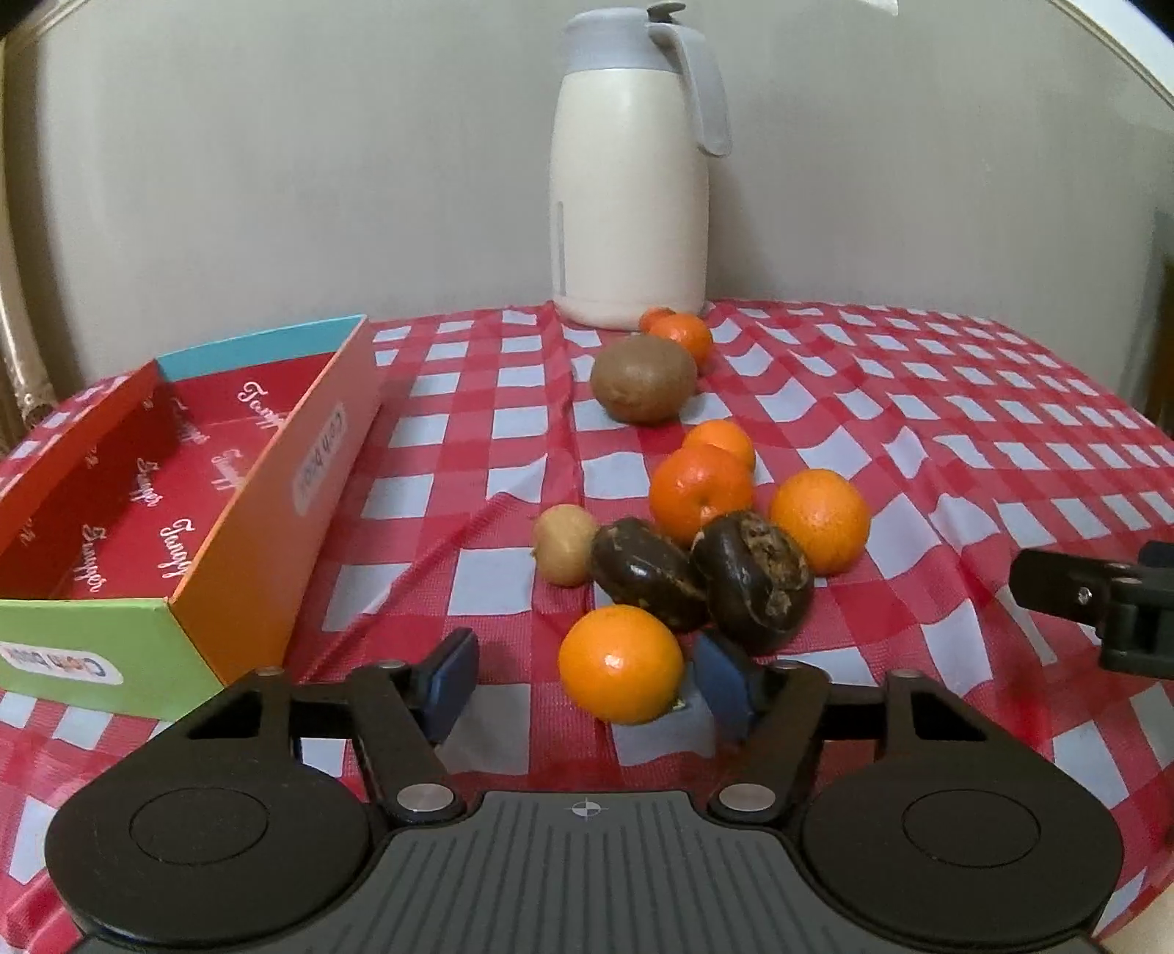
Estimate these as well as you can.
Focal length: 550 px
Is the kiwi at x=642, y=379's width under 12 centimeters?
yes
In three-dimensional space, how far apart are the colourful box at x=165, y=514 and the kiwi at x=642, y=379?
26.5 centimeters
